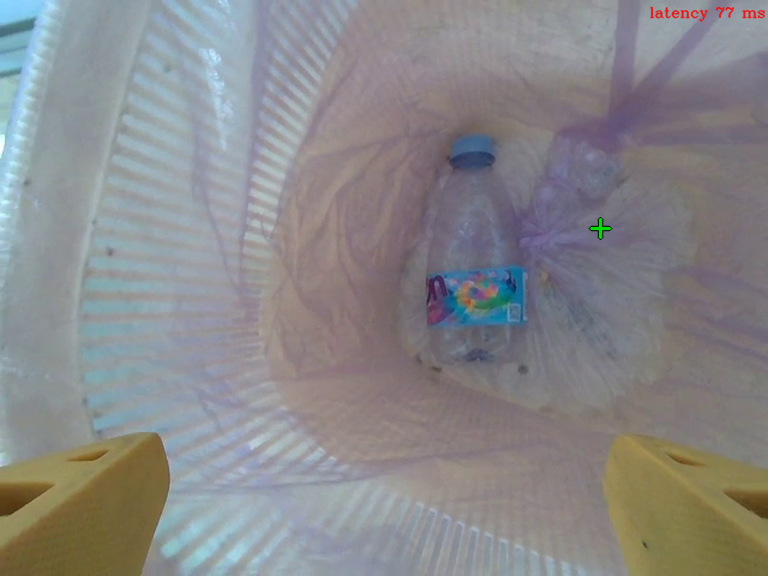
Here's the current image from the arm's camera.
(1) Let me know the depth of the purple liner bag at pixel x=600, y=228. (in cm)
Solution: 34.9
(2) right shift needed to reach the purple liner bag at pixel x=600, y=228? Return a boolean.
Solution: True
